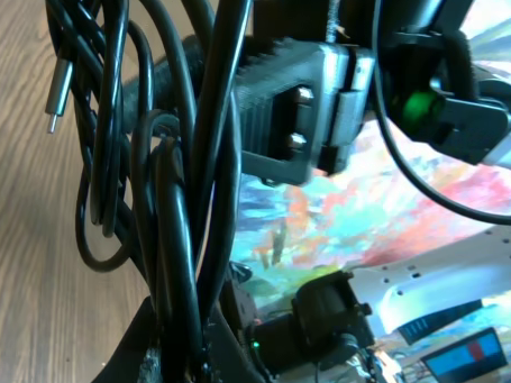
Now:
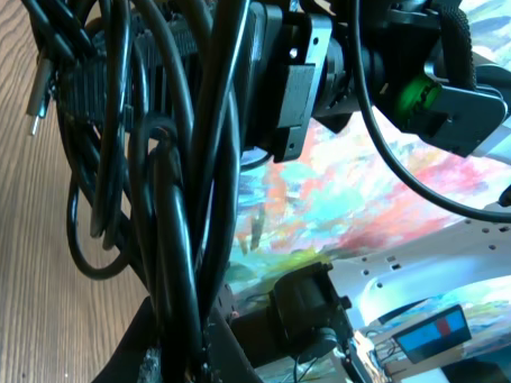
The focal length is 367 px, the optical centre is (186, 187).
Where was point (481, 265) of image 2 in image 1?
[503, 275]
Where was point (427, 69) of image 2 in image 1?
[433, 83]
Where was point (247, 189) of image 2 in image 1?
[269, 203]
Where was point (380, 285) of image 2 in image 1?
[400, 293]
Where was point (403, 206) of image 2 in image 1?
[429, 222]
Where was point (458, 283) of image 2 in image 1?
[481, 293]
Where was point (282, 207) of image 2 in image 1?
[304, 221]
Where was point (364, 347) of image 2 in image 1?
[390, 369]
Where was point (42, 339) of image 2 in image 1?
[82, 330]
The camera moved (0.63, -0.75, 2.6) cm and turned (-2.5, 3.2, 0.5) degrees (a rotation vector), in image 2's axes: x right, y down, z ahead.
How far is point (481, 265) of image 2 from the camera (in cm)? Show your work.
Match in image 1: (503, 275)
Lens distortion: small
With the camera's turn undone = (503, 275) rotated by (2.5, -3.2, -0.5) degrees = (467, 252)
Shift in x = 467 - 481 = -14 px
Pixels from centre = 467 - 186 = 281 px
Depth = (focal length * move right - pixels from centre * move ahead) / shift = (367 * 0.63 - 281 * 2.6) / (-14) = (231.21 - 730.6) / (-14) = -499.39 / (-14) = 35.7 cm
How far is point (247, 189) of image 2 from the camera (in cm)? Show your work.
Match in image 1: (269, 203)
Lens distortion: small
With the camera's turn undone = (269, 203) rotated by (2.5, -3.2, -0.5) degrees = (248, 186)
Shift in y = 186 - 189 = -3 px, too small to triangulate
Depth by eye ~ 115.8 cm
